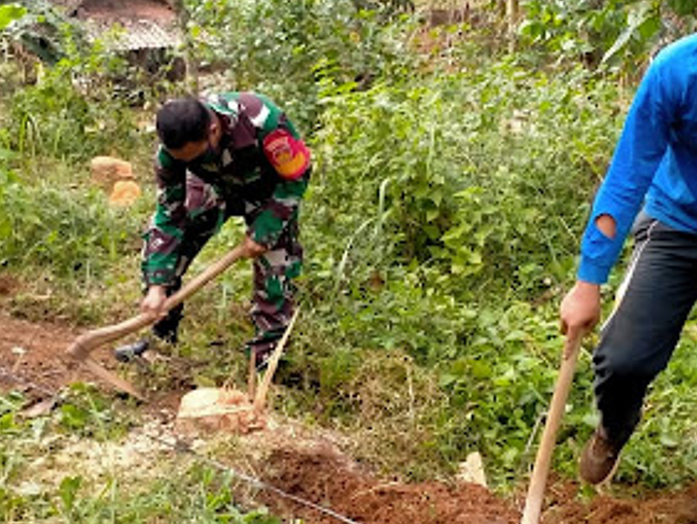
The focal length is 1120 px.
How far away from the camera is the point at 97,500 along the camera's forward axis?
3442mm

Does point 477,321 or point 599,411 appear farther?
point 477,321

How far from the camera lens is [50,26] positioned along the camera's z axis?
984cm

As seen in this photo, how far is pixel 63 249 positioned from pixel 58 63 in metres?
2.81

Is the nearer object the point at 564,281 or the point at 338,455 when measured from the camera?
the point at 338,455

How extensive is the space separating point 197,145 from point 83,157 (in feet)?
14.4

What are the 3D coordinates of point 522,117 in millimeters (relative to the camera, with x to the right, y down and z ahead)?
(949, -785, 6299)

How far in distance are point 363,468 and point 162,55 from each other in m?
9.48

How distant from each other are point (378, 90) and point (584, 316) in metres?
3.23

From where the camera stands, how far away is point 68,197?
6.62 m

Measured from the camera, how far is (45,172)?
785 centimetres

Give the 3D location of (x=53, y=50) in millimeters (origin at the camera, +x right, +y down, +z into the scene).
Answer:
(-2447, -1741, 9238)

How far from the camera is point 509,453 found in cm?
402

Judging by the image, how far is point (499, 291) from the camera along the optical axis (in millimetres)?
5430

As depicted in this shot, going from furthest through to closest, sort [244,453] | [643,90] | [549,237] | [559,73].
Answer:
[559,73] > [549,237] > [244,453] > [643,90]

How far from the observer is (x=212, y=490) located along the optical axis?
357 centimetres

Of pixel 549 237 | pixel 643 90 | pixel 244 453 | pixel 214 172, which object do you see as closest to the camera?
pixel 643 90

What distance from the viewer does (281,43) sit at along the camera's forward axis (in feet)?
26.7

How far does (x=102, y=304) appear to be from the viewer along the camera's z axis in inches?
222

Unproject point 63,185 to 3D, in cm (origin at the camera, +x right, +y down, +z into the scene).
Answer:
(-190, -51, 738)

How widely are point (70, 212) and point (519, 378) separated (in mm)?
3200

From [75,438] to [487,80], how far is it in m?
3.44

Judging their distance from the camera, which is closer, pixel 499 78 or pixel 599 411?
pixel 599 411
